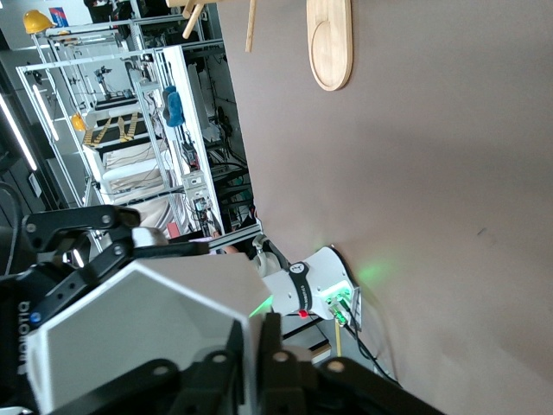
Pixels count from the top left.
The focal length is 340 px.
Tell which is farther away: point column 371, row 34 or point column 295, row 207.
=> point column 295, row 207
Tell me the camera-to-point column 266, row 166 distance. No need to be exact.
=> 129 cm
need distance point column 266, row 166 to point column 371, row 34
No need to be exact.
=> 76 cm
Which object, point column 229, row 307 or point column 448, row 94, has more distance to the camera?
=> point column 448, row 94
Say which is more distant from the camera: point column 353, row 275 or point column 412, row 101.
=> point column 353, row 275
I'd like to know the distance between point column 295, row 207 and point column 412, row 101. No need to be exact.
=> 64 cm
